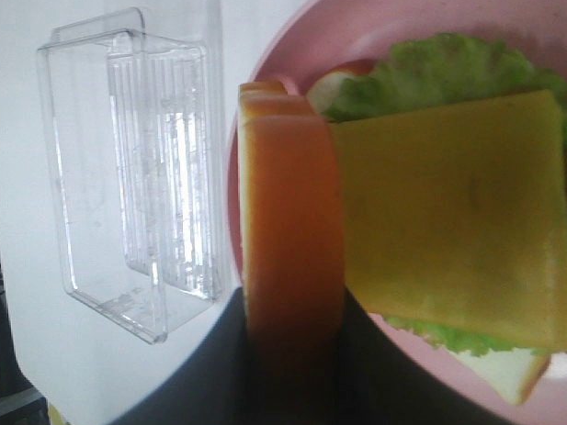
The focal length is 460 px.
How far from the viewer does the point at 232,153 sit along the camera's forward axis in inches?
9.05

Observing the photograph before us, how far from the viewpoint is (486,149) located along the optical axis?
5.70 inches

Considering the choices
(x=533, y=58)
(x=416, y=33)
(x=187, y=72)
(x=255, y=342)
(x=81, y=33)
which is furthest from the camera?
(x=81, y=33)

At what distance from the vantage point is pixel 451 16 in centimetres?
17.2

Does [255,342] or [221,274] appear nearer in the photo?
[255,342]

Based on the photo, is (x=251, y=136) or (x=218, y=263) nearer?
(x=251, y=136)

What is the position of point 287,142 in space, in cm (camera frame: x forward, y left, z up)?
(8.6, -0.1, 1.3)

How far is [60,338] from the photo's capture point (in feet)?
1.754

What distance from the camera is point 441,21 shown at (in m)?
0.174

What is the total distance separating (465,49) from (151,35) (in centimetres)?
17.3

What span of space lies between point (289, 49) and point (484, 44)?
0.278 ft

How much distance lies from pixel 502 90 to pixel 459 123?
0.65 inches

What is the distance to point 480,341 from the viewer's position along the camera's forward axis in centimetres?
16.9

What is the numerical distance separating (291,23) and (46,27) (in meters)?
0.325

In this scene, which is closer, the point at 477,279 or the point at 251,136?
the point at 251,136

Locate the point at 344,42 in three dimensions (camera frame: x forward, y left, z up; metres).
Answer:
(0.200, -0.027, 0.074)

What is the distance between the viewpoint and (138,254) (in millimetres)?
376

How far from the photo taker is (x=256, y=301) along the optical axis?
8.4 cm

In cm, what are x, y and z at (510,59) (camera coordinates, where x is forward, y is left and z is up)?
(14.5, -7.1, 4.8)

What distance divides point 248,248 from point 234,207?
15.6 cm

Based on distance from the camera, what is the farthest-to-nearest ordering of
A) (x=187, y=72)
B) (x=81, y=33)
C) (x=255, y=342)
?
(x=81, y=33), (x=187, y=72), (x=255, y=342)

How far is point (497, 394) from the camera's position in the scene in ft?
0.618
